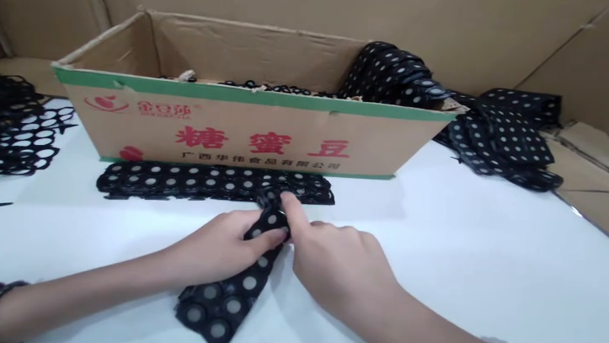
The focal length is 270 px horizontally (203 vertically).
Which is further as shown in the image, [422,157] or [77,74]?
[422,157]

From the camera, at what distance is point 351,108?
26.4cm

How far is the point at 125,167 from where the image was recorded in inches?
11.87

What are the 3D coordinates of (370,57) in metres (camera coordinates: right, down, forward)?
(0.112, -0.250, 0.425)

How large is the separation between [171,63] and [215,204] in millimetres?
378

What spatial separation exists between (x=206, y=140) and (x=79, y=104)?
0.438 feet

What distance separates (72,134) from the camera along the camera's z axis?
332mm

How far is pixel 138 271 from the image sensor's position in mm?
191

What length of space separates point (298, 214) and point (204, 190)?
0.405ft

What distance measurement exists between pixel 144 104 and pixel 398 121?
262 mm

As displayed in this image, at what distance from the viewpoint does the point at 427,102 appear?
0.328 meters

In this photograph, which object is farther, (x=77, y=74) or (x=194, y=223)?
(x=194, y=223)

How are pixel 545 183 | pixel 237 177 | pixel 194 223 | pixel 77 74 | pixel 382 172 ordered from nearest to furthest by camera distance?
pixel 77 74 → pixel 194 223 → pixel 237 177 → pixel 382 172 → pixel 545 183

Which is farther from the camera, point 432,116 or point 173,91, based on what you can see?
point 432,116

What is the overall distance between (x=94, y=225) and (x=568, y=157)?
80.2cm

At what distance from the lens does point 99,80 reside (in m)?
0.198

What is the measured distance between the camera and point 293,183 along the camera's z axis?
35.0 cm

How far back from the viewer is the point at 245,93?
230 mm

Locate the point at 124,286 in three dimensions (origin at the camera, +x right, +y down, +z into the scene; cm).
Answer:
(-12.3, 10.3, 18.9)

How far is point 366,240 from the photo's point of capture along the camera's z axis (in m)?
0.248

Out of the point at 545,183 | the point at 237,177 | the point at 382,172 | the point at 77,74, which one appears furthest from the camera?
the point at 545,183

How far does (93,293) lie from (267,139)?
0.707 feet

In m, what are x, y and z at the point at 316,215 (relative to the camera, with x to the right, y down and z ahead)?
(0.012, 0.065, 0.334)
